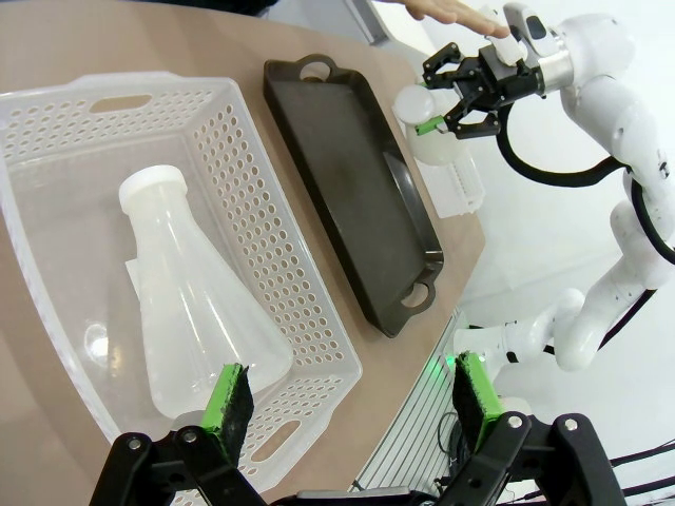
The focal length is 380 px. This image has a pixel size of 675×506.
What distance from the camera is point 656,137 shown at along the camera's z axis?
1.105 ft

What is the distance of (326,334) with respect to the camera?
33.0 centimetres

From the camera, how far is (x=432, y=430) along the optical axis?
0.852 meters

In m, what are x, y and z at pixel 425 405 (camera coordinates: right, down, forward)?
(0.212, 0.353, 0.853)

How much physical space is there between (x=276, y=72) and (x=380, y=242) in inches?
11.18

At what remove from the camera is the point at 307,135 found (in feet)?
1.608

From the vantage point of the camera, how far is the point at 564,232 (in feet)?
5.107

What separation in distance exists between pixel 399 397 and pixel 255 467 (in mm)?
309

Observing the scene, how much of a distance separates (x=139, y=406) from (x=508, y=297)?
1848 mm

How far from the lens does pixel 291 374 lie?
0.356 metres

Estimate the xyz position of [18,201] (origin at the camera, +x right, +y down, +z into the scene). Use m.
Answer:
(-0.221, -0.039, 0.196)

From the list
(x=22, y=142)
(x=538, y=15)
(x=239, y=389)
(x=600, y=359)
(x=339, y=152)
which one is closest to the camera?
(x=239, y=389)

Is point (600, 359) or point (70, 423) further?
point (600, 359)

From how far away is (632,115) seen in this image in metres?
0.342

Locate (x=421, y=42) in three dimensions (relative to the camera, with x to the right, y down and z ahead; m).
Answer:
(0.316, -0.808, 1.251)

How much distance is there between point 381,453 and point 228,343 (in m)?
0.572

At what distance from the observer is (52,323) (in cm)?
15.5

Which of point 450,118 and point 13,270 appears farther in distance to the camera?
point 450,118

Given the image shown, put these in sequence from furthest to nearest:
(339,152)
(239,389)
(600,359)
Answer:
(600,359) > (339,152) > (239,389)

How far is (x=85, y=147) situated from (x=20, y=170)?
0.059 m

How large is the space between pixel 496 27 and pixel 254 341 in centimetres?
38.7

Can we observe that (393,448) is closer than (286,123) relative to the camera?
No

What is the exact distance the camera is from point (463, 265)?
2.810 feet
